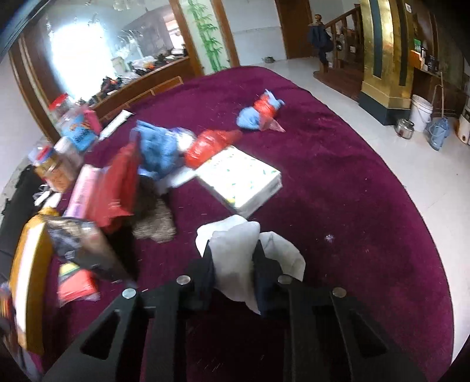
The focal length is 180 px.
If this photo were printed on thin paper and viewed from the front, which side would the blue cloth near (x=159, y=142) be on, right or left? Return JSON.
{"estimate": "left"}
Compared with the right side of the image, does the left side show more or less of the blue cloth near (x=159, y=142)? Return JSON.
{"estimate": "more"}
